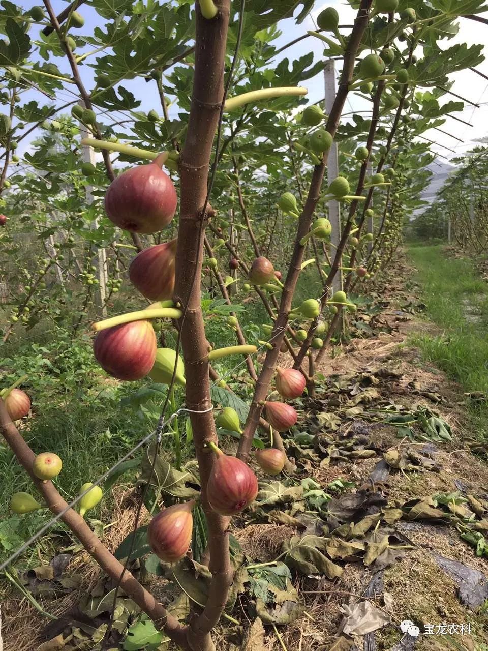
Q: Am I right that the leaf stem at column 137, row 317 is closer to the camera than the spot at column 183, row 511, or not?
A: yes
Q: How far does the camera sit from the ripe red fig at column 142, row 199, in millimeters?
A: 347 millimeters
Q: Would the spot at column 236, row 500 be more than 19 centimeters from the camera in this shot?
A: yes
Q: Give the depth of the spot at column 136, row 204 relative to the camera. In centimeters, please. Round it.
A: 35 centimeters
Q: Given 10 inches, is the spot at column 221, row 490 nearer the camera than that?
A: no
